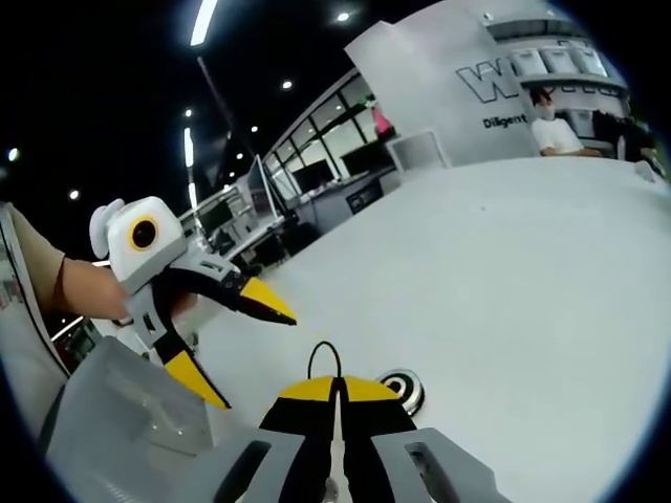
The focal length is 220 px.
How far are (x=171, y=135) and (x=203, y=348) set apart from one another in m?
3.29

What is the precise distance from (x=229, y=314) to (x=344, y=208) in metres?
1.77

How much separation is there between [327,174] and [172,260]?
2687mm

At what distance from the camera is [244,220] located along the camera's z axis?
13.214ft

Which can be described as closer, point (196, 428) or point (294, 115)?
point (196, 428)

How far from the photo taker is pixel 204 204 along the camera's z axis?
406.9 centimetres

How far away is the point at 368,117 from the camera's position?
9.350 ft

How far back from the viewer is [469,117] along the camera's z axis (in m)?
1.57

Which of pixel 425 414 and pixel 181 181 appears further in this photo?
pixel 181 181

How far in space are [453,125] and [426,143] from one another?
2.538 ft

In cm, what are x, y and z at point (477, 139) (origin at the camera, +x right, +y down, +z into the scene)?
(142.1, -128.7, 166.0)

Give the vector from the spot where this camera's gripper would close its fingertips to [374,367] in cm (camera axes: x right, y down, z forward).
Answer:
(3.1, 3.6, 7.1)

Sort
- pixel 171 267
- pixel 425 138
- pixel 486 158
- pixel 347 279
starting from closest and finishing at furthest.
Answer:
pixel 171 267, pixel 347 279, pixel 425 138, pixel 486 158

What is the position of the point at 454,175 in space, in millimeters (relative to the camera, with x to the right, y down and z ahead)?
(442, -344, 709)

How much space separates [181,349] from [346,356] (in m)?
0.16

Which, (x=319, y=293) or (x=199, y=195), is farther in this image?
(x=199, y=195)

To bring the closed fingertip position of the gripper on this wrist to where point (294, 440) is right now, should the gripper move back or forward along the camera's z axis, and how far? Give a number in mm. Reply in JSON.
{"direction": "back", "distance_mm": 78}

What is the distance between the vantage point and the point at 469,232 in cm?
33.3

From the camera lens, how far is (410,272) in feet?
1.03

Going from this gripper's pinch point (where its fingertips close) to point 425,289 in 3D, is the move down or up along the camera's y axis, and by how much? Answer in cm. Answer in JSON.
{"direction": "up", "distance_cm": 3.2}

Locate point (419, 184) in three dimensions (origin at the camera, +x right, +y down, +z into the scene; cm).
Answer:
(32.0, -31.7, 78.6)

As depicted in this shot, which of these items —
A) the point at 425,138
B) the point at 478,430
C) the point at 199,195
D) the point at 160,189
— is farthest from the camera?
the point at 199,195

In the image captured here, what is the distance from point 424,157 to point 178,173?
12.642 feet

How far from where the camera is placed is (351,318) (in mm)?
283

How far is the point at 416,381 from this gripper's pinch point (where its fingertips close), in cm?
6.3

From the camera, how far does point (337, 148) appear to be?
11.529 ft

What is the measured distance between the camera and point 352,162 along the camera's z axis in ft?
10.37
